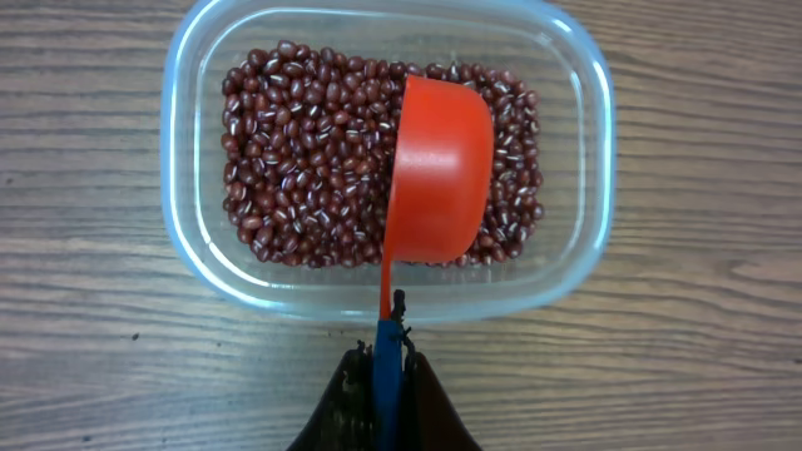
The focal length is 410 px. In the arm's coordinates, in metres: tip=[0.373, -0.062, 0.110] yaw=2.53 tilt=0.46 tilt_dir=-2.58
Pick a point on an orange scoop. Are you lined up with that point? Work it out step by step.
Orange scoop: pixel (444, 143)
Spot straight below the gripper: (372, 323)
Offset right in the picture: about 0.021 m
Offset up in the picture: about 0.060 m
Picture right, in the arm's axes = (cos(yaw), sin(yaw)) = (cos(2.53), sin(2.53)) = (-0.819, 0.574)
Picture up, in the arm's axes = (-sin(yaw), cos(yaw)) = (-0.574, -0.819)
Move = offset right * picture right + offset up * picture up = 0.021 * (-0.819, 0.574) + 0.060 * (-0.574, -0.819) = (-0.052, -0.037) m
New position = tip + move = (0.373, -0.062) + (-0.052, -0.037) = (0.321, -0.099) m
Distance to move = sqrt((-0.052)^2 + (-0.037)^2) = 0.064 m
Lined up (within 0.02 m)? 0.064 >= 0.02, so no
